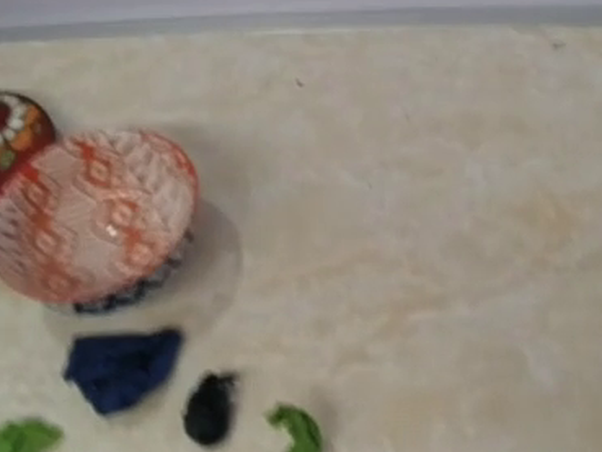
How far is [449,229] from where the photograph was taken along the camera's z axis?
18.17 inches

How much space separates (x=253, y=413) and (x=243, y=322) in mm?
54

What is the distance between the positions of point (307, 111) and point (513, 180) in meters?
0.142

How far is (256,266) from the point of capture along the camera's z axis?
466 millimetres

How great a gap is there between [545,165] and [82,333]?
0.929 ft

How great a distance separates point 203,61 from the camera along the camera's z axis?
58.3cm

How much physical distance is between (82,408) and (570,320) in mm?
256

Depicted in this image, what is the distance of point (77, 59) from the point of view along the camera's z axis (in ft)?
1.995

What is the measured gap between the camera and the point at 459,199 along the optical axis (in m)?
0.473

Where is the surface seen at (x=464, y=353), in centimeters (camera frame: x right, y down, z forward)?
(8.2, 6.4, 41.3)

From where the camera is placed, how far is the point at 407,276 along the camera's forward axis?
1.465 ft

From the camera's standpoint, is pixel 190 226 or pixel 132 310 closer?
pixel 190 226

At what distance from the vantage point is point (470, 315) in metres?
0.426

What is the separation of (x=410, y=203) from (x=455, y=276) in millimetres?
57

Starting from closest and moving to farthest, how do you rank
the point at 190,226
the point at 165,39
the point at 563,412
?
the point at 563,412 → the point at 190,226 → the point at 165,39

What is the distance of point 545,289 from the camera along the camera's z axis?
427 mm

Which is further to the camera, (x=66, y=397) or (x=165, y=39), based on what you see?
(x=165, y=39)

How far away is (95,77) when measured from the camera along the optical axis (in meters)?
0.591

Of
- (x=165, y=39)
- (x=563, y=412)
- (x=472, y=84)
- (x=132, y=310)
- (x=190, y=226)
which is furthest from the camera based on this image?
(x=165, y=39)

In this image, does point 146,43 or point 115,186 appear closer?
point 115,186

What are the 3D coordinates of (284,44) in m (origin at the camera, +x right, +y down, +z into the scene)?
(-0.012, -0.128, 0.581)

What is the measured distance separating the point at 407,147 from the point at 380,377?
15.6 centimetres

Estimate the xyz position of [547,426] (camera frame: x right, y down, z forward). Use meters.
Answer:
(0.116, 0.096, 0.382)
